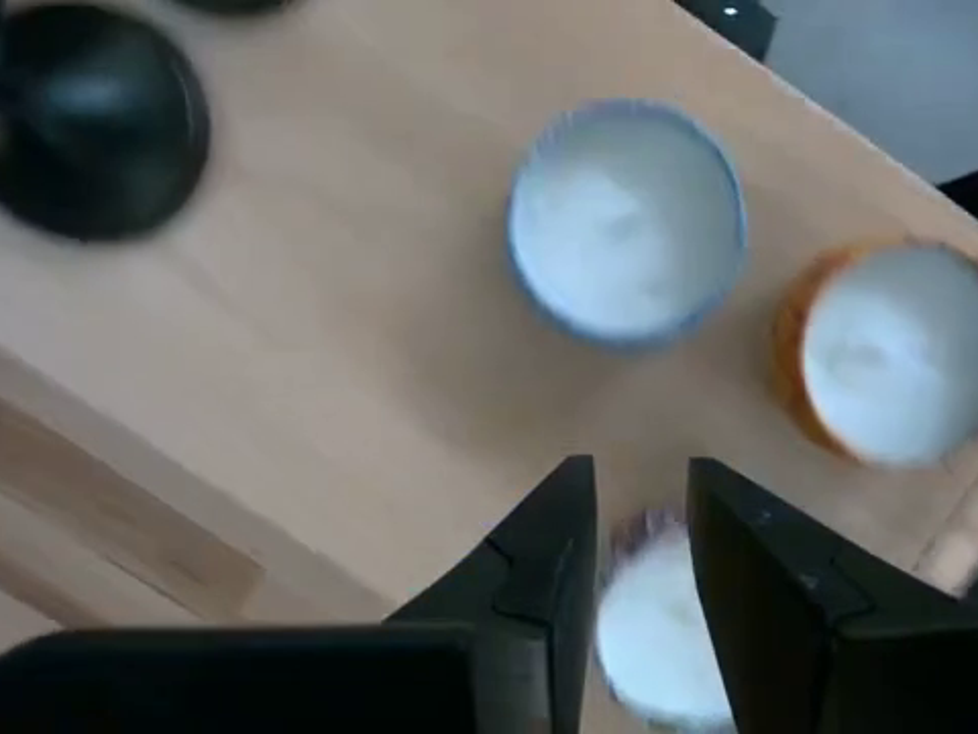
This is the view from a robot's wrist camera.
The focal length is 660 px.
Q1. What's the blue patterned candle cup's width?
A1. 0.058 m

